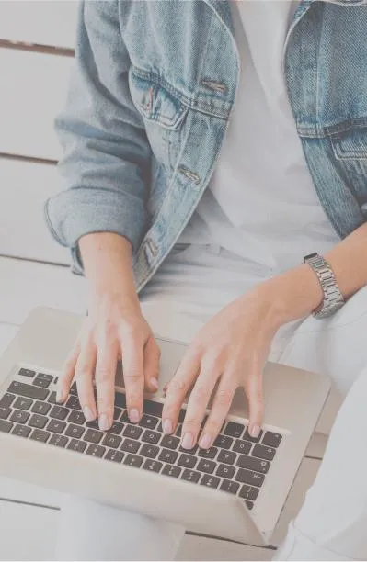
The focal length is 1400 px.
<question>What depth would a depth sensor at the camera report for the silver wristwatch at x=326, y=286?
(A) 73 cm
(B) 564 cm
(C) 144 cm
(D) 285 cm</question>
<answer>(C)</answer>
